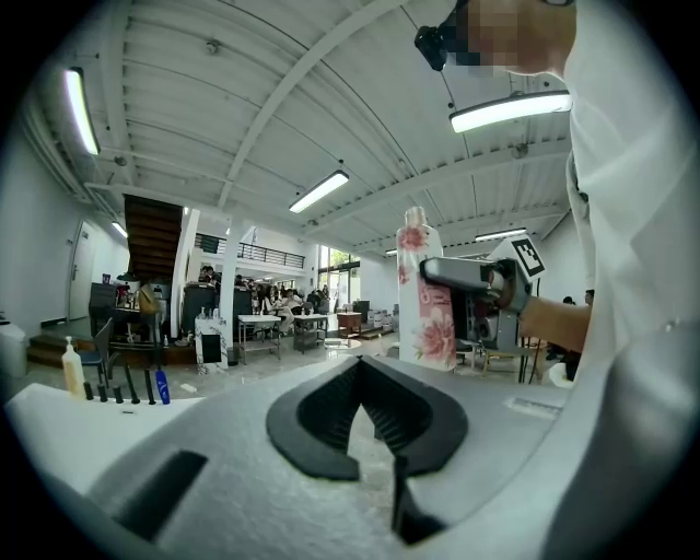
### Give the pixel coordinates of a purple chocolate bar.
I can't find the purple chocolate bar in this picture.

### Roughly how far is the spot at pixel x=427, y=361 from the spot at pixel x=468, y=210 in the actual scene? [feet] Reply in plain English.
The Euclidean distance from the spot at pixel x=427, y=361 to the spot at pixel x=468, y=210 measures 12.1 feet.

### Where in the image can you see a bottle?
x=421, y=294

